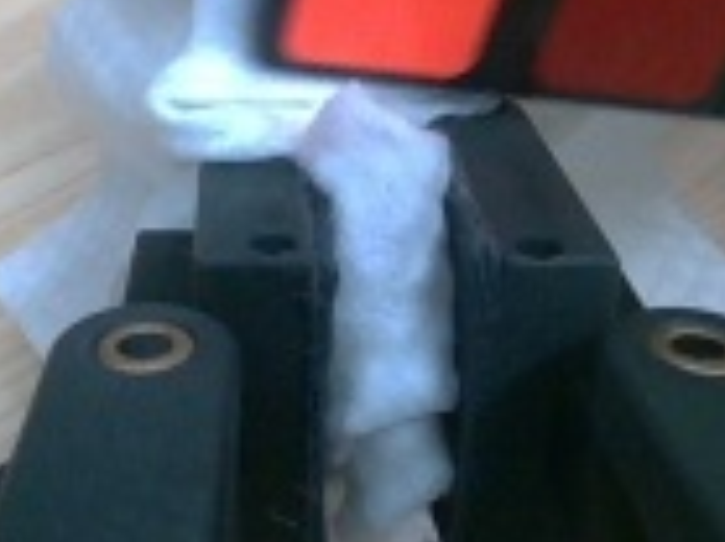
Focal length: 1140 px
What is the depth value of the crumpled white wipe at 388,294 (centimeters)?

Estimated at 8.6 centimeters.

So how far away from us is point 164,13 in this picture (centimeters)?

That's 10.8 centimeters.

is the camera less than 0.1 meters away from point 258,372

yes

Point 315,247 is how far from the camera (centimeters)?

Roughly 8.1 centimeters from the viewpoint.

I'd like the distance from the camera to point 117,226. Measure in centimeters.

Somewhere near 12.8 centimeters.

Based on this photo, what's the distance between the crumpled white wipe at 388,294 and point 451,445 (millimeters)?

Just about 12 millimeters.

